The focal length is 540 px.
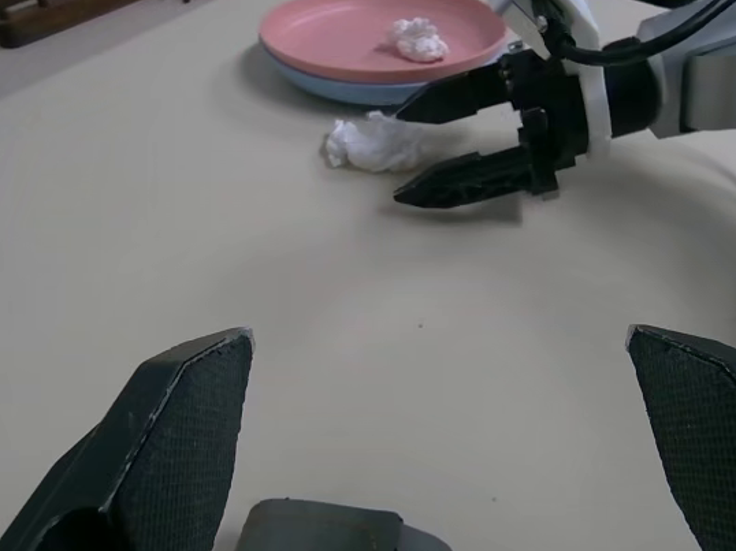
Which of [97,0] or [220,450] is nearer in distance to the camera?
[220,450]

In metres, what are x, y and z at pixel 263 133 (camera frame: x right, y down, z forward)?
(-0.070, -0.094, 0.366)

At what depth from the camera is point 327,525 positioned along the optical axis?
148 millimetres

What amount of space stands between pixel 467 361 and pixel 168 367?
0.17m

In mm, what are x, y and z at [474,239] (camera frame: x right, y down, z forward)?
(55, -18, 284)

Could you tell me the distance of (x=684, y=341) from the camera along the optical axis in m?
0.08

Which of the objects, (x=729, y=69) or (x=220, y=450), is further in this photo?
(x=729, y=69)

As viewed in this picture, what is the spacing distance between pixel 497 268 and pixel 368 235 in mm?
69

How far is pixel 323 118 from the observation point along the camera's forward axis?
380 millimetres

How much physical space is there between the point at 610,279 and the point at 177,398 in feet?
0.78

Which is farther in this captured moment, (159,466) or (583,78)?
(583,78)

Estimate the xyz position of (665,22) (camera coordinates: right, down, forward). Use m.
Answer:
(0.148, -0.127, 0.266)

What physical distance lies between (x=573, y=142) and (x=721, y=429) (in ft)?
0.74

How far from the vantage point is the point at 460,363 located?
0.23 m

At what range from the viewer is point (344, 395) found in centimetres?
21.5

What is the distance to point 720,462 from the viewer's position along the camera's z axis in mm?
71

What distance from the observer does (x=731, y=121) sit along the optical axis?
0.26 m

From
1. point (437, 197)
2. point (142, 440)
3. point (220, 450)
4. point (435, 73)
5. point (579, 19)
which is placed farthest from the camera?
point (435, 73)

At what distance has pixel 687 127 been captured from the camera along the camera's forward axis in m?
0.28

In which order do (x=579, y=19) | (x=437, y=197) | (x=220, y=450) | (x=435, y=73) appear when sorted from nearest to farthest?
(x=220, y=450), (x=579, y=19), (x=437, y=197), (x=435, y=73)

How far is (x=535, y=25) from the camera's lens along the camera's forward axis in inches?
9.43

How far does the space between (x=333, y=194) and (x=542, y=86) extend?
126 millimetres

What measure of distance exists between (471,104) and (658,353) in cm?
26.4
